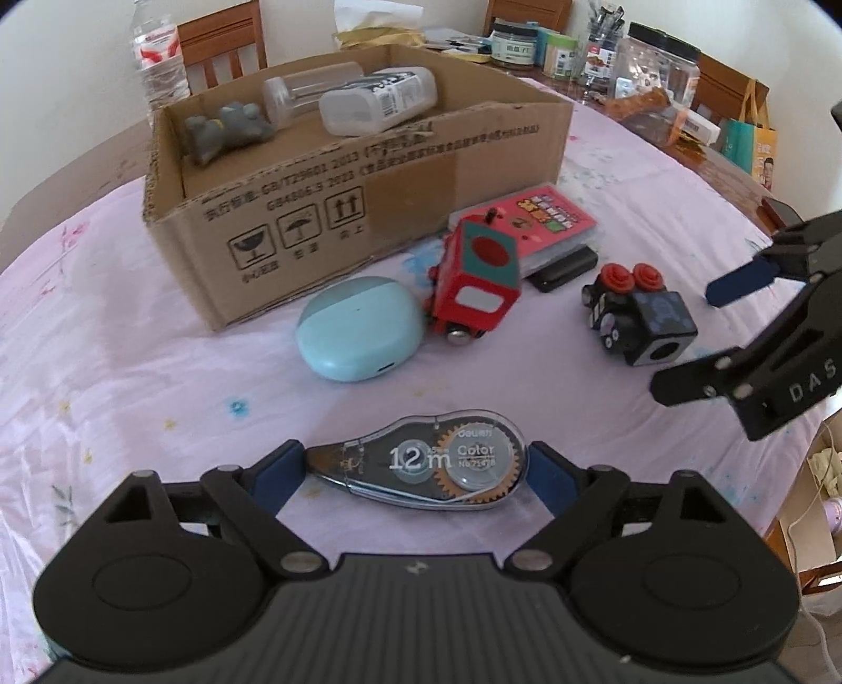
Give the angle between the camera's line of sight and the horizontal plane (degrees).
55
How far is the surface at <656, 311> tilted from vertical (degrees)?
89
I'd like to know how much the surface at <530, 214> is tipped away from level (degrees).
1
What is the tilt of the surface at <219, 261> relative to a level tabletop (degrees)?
89
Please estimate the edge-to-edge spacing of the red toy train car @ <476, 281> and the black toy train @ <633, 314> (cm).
4.9
